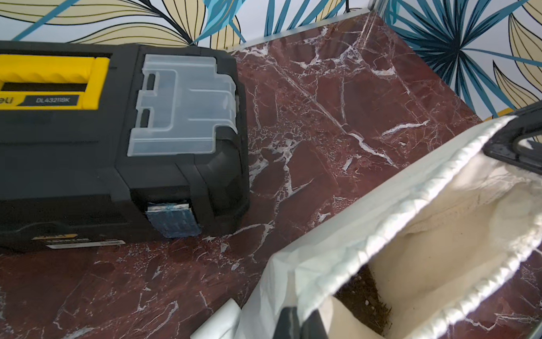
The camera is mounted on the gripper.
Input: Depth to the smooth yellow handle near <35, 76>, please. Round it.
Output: 31 cm
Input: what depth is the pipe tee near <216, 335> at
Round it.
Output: 34 cm
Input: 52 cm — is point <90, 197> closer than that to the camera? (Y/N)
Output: Y
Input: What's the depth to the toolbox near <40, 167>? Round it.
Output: 26 cm
